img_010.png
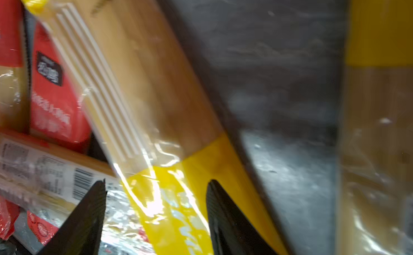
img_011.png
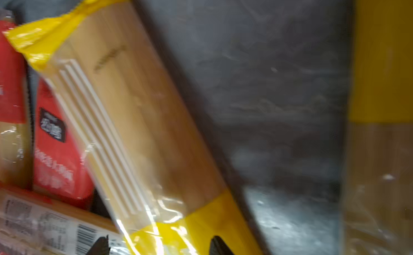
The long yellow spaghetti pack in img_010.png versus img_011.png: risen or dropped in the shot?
Risen
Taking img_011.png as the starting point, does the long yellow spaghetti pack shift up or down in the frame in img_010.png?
Up
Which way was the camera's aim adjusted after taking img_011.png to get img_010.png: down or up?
Down
